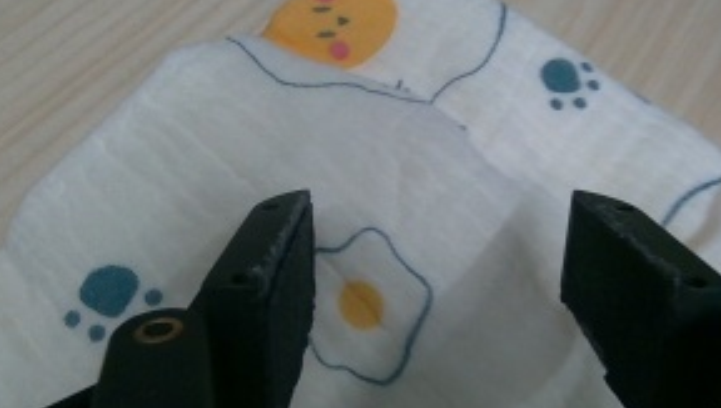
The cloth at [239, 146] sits 12.0 cm from the camera.
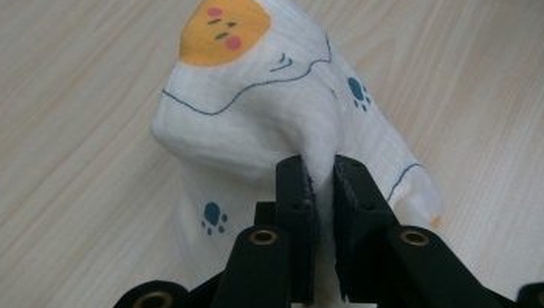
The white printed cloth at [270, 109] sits 10.4 cm from the camera.
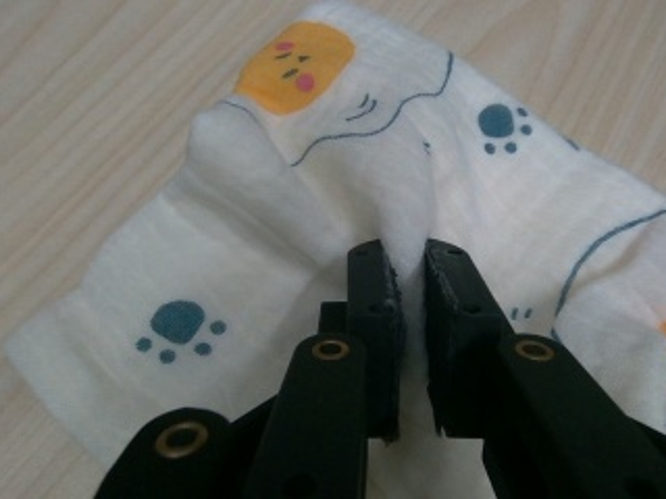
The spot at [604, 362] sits 7.9 cm from the camera.
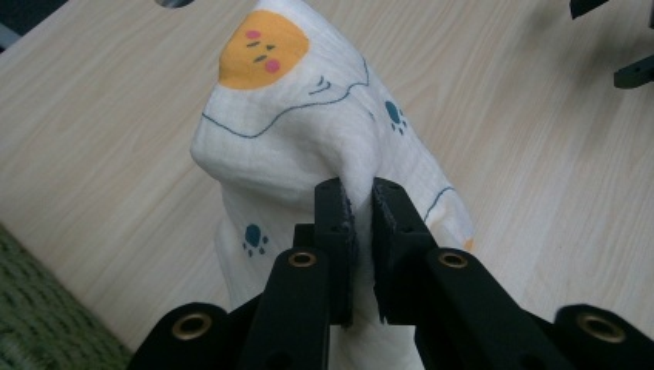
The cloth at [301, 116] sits 10.6 cm from the camera.
